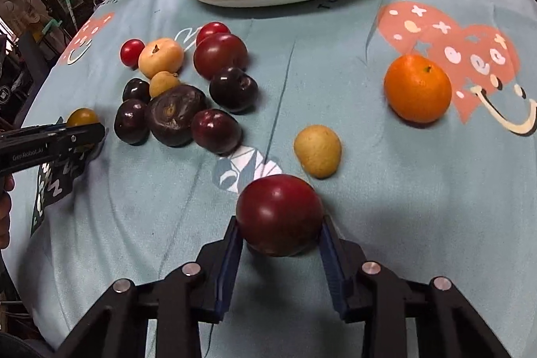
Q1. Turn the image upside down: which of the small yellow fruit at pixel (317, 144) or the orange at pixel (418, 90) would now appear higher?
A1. The small yellow fruit

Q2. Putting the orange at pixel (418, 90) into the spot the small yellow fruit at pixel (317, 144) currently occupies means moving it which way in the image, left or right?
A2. Left

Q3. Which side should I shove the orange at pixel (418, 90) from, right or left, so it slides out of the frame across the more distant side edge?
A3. Right

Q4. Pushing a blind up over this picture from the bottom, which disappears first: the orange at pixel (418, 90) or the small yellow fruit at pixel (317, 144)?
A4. The small yellow fruit

